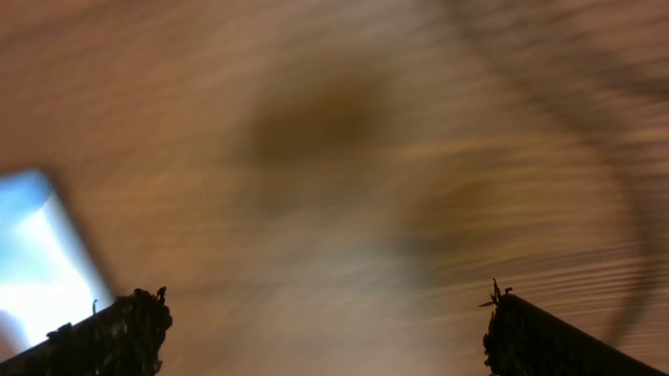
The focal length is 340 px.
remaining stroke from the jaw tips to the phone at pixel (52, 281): 9 centimeters
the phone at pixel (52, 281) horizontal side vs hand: left
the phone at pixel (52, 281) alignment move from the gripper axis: 17 centimeters left / 7 centimeters down
